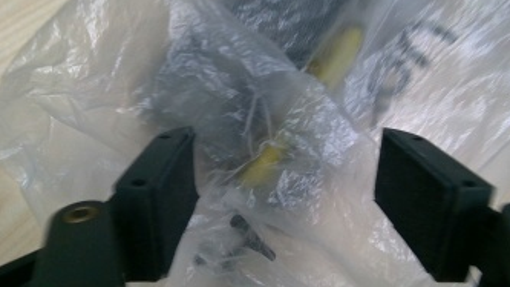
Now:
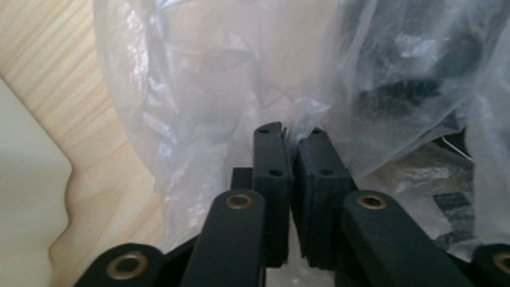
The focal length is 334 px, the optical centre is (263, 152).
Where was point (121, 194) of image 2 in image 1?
[5, 200]
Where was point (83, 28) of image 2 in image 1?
out of view
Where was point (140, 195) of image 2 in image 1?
[22, 201]
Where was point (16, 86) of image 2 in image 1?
out of view
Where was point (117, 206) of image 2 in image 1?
out of view
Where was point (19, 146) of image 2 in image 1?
out of view
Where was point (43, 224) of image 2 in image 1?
out of view
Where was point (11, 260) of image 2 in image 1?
out of view
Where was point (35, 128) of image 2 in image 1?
out of view
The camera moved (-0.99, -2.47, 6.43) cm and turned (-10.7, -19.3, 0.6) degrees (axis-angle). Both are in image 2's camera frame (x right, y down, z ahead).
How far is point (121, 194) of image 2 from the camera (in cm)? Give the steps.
Same point in image 1: (5, 200)
Lens distortion: small
Without the rotation = (5, 200) rotated by (10.7, 19.3, -0.6) degrees = (154, 136)
Disparity in y = 136 - 194 = -58 px
Pixels from centre = 136 - 152 = -16 px
Depth = (focal length * move down - pixels from centre * move ahead) / disparity = (334 * (-2.47) - (-16) * 6.43) / (-58) = (-824.98 - (-102.88)) / (-58) = -722.1 / (-58) = 12.5 cm
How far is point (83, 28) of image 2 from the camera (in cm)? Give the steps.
Same point in image 1: out of view, so can't triangulate
Depth by eye ~ 14.3 cm
